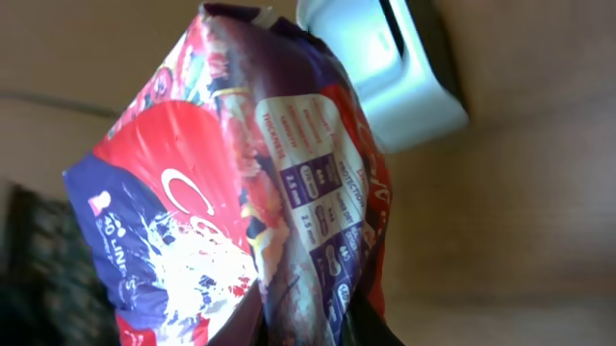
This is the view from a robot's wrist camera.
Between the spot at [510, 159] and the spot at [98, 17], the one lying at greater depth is the spot at [98, 17].
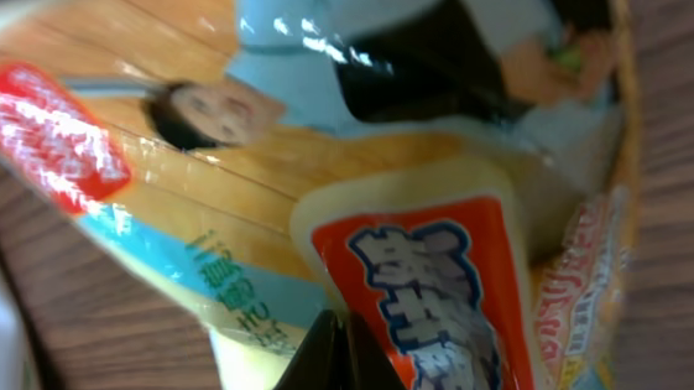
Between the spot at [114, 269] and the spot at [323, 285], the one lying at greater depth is the spot at [114, 269].
